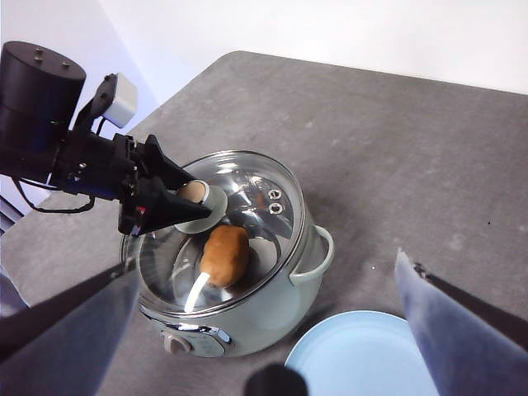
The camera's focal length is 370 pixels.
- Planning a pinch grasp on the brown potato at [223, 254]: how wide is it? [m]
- 0.058 m
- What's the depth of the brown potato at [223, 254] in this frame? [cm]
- 47.2 cm
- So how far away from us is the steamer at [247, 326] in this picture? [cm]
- 41.5 cm
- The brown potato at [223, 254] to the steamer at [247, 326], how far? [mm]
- 97 mm
